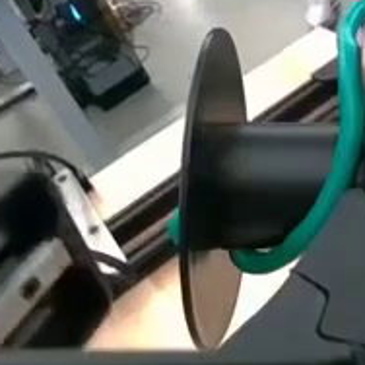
Prompt: Which is the more distant of the point at (51, 128) and the black spool @ (257, 187)? Reply in plain English.
Response: Of the point at (51, 128) and the black spool @ (257, 187), the more remote from the camera is the point at (51, 128).

Prompt: hey which is further back, the point at (280, 171) or the point at (103, 8)
Reply in plain English.
Response: Comparing the point at (280, 171) with the point at (103, 8), the object at greater depth is the point at (103, 8).

Prompt: The point at (84, 218) or the point at (193, 273), farther from camera? Reply in plain English.
Response: In this photo, of the point at (84, 218) and the point at (193, 273), the more distant one is the point at (84, 218).

